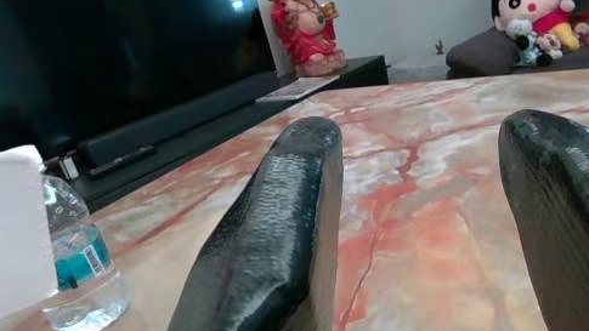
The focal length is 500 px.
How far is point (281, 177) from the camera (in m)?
0.068
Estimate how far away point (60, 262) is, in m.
0.321
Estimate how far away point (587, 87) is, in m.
0.618
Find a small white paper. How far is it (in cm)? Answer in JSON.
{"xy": [18, 278], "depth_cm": 23.2}
